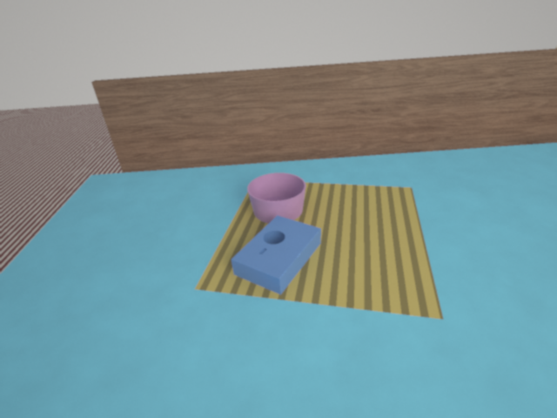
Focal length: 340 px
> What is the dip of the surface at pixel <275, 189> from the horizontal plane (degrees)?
82
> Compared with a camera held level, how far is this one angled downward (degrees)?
33
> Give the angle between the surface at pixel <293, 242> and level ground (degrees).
0
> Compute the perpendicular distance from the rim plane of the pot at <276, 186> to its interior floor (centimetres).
4.6
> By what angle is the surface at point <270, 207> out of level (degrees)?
82
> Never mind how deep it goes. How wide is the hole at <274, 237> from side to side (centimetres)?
3.3
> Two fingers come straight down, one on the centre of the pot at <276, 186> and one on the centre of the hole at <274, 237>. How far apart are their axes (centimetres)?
11.9
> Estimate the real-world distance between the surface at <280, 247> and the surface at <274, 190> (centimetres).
18.8
